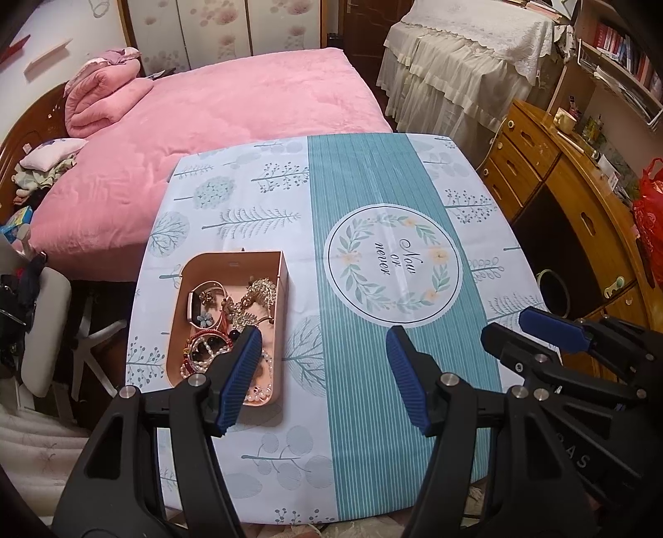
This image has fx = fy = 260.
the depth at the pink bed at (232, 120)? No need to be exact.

0.83 m

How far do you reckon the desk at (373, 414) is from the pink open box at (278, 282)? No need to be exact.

0.19 m

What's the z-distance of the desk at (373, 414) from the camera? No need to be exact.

0.25 m

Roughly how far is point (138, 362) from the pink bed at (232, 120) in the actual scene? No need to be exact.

0.89 m

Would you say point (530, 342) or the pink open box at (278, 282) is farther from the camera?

the pink open box at (278, 282)

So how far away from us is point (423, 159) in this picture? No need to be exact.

0.48 m

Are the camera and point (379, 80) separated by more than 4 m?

no

